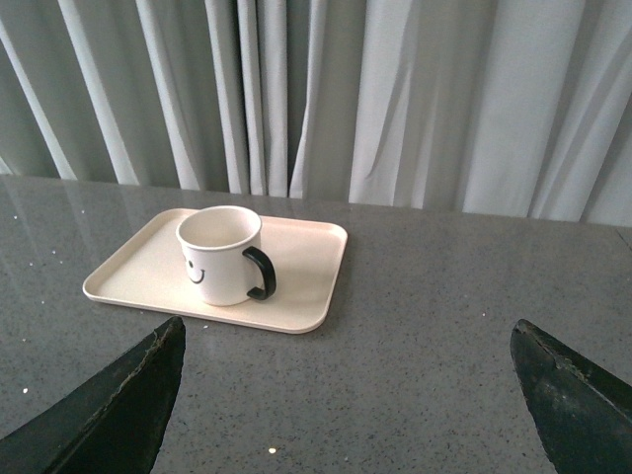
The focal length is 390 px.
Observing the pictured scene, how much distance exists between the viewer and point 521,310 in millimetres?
454

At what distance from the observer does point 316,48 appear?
0.547 m

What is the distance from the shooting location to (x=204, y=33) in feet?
1.964

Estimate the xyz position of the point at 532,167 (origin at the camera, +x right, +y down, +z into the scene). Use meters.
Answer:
(0.319, -0.110, 0.575)

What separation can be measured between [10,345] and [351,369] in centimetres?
35.9

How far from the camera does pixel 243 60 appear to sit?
0.581 metres

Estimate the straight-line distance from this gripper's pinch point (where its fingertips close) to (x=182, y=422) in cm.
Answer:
29.9

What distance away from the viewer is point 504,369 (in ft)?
1.255

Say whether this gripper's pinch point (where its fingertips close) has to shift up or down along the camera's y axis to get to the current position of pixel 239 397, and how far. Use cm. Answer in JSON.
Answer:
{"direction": "down", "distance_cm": 12.0}

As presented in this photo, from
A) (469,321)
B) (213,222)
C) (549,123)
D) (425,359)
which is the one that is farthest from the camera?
(549,123)

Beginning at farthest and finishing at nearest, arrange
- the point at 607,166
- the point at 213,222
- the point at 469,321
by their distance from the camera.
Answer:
the point at 607,166, the point at 213,222, the point at 469,321

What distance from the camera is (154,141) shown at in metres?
0.732

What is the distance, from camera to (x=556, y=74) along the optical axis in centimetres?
49.6

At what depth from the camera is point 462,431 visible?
1.081 feet

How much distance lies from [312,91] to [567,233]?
1.466 feet

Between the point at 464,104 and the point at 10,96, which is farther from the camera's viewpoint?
the point at 10,96

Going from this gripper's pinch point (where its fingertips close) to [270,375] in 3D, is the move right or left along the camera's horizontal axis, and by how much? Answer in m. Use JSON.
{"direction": "left", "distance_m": 0.053}

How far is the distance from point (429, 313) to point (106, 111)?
621 millimetres

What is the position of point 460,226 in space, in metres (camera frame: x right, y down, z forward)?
(0.228, -0.024, 0.620)

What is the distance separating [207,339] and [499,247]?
1.382 feet

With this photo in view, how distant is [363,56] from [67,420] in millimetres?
575

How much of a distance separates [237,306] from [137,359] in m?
0.387

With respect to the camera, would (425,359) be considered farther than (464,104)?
No

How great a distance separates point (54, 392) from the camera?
363mm

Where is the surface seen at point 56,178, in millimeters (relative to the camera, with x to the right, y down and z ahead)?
(-543, -133, 816)

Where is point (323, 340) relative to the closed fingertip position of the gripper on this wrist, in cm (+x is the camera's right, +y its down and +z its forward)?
(0.0, 8.2, 31.6)

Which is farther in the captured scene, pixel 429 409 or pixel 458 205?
pixel 458 205
